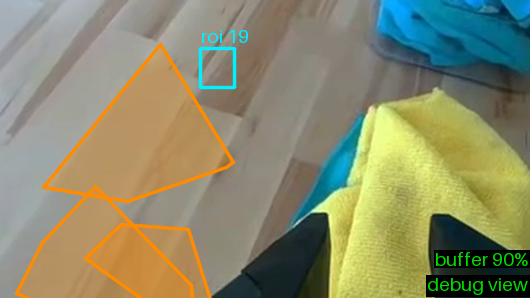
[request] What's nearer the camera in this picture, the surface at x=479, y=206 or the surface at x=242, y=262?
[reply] the surface at x=479, y=206
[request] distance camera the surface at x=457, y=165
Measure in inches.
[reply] 10 inches
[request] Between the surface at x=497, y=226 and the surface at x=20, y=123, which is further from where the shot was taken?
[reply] the surface at x=20, y=123
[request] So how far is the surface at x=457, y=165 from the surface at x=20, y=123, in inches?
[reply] 11 inches
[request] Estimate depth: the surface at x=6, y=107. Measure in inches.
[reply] 14 inches
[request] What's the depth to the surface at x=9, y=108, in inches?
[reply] 14 inches
